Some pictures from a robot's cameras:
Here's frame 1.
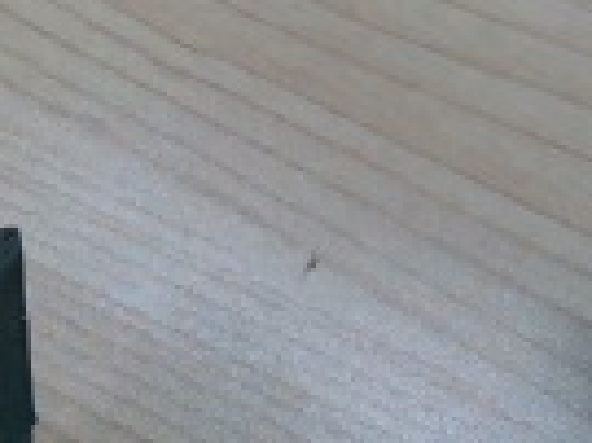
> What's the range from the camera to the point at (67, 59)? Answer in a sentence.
From where the picture was taken, the point at (67, 59) is about 14.3 centimeters away.
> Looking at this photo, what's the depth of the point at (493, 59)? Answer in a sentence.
The z-distance from the camera to the point at (493, 59) is 13.7 centimeters.
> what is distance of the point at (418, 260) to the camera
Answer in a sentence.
The depth at the point at (418, 260) is 12.0 centimeters.
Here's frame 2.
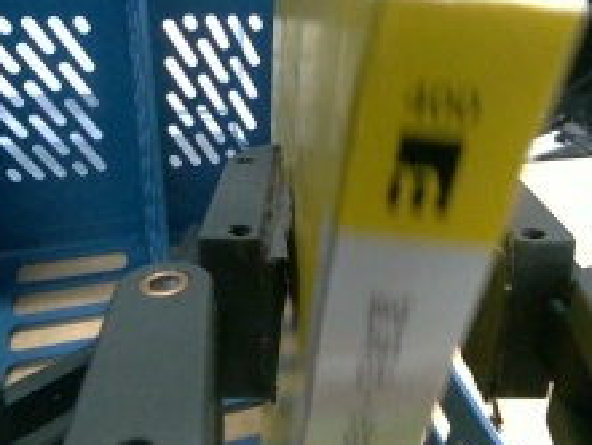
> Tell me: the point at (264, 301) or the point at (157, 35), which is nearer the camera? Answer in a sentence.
Looking at the point at (264, 301) and the point at (157, 35), what sits nearer the lens is the point at (264, 301).
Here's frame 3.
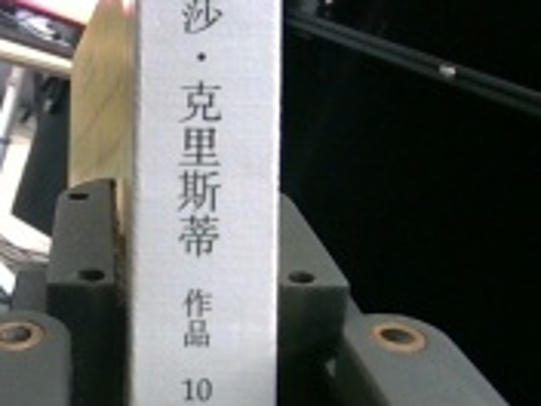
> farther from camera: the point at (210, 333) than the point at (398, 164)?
no
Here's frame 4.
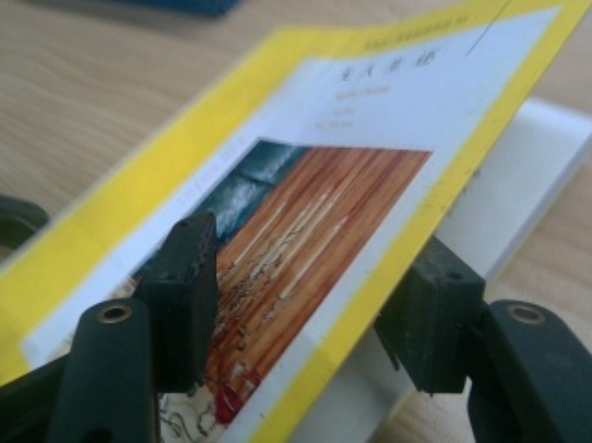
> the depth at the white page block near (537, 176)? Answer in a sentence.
The range from the camera to the white page block near (537, 176) is 15.0 centimeters.
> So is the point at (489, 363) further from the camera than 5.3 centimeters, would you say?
yes
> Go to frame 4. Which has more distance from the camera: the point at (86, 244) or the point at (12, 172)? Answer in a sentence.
Comparing how far the point at (12, 172) and the point at (86, 244) are from the camera, the farther is the point at (12, 172).
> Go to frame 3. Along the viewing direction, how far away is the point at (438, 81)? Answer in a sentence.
The distance from the camera to the point at (438, 81) is 148.3 centimeters.
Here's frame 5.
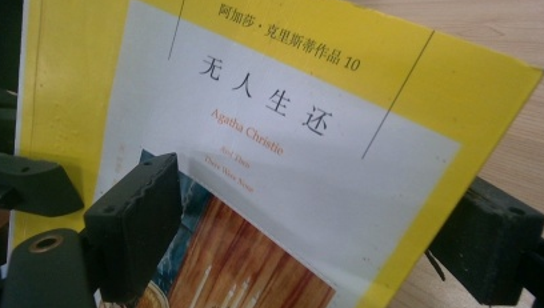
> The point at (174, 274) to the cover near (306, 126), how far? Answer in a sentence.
The 3D distance between the point at (174, 274) and the cover near (306, 126) comes to 7.3 centimeters.
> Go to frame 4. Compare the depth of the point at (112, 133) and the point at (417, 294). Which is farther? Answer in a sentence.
In terms of distance to the camera, between the point at (112, 133) and the point at (417, 294) the larger belongs to the point at (112, 133).
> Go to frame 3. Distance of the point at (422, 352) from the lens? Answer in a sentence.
The point at (422, 352) appears at a camera distance of 7.7 centimeters.
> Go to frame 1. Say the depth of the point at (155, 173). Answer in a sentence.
The point at (155, 173) appears at a camera distance of 13.1 centimeters.
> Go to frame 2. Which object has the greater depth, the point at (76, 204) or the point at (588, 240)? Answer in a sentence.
For the point at (76, 204) versus the point at (588, 240), the deeper object is the point at (588, 240).
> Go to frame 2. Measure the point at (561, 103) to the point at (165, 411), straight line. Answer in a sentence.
A straight line from the point at (561, 103) to the point at (165, 411) would be 202.6 centimeters long.
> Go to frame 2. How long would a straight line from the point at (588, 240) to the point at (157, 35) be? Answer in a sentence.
The real-world distance between the point at (588, 240) and the point at (157, 35) is approximately 30.7 centimeters.
